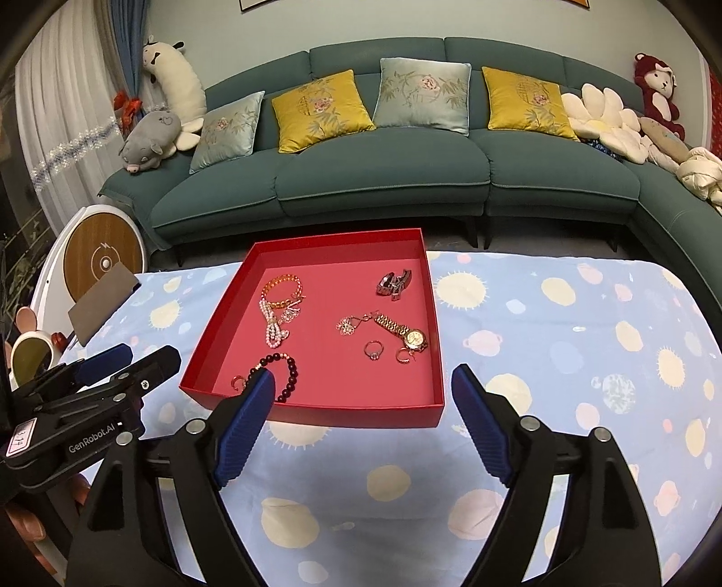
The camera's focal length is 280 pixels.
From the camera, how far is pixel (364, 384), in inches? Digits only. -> 10.0
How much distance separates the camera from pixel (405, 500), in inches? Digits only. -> 6.6
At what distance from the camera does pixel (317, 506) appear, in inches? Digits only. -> 6.7
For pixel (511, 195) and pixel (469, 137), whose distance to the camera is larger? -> pixel (469, 137)
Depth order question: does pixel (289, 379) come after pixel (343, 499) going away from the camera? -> Yes
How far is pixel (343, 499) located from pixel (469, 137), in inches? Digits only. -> 45.2
